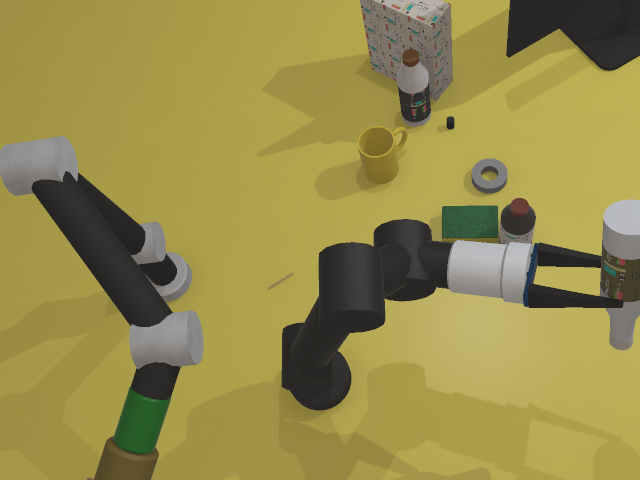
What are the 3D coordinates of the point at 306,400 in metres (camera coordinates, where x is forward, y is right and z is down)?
(1.273, -0.023, 0.268)

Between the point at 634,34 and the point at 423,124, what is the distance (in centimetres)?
45.6

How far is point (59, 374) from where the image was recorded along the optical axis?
141.1 cm

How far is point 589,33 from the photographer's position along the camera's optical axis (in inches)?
60.36

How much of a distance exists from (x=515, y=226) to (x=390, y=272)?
1.277ft

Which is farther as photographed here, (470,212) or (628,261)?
(470,212)

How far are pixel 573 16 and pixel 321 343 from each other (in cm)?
82.0

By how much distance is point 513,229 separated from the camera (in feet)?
4.208

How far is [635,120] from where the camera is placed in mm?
1439

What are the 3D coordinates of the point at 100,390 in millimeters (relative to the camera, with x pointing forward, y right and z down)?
(1383, -399, 273)

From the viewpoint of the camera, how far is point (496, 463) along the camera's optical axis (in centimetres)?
121.1

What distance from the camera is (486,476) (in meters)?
1.205

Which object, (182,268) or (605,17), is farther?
(605,17)

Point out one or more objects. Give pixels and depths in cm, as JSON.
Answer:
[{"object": "box", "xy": [410, 32], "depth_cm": 139.8}]

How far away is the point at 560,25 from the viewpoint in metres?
1.424

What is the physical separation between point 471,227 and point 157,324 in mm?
643

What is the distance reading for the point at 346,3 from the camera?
1693mm

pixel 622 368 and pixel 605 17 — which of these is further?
pixel 605 17
